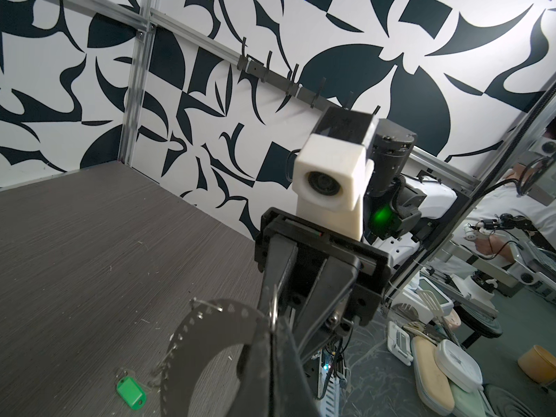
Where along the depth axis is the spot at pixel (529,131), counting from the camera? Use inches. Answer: 21.4
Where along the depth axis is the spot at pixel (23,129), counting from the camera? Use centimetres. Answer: 51.7
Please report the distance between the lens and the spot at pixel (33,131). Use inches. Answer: 21.2
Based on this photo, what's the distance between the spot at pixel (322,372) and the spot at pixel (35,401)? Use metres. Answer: 0.456
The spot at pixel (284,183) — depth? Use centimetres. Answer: 75.4
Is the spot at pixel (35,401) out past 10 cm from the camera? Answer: Yes
